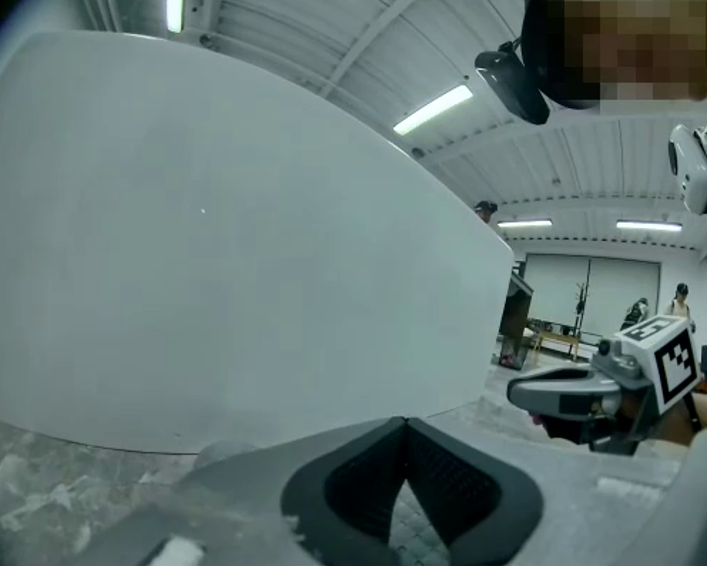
Query: What is the direct line distance between the spot near (221, 251) and point (580, 174)?
Result: 412.4cm.
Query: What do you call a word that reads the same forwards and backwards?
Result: It is called a palindrome.
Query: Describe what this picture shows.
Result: A wide-angle view from a gripper shows a large, smooth white panel, a second gripper with a black-and-white square marker on the right, and people in a room with ceiling lights.
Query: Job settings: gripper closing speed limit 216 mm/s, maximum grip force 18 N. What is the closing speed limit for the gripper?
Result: The gripper's closing speed limit is 216 mm/s.
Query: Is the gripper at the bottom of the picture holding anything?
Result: No, its dark fingers don't appear to be holding anything.
Query: Where along the depth axis is point (241, 317), counting from the camera?
Result: 27.2cm.
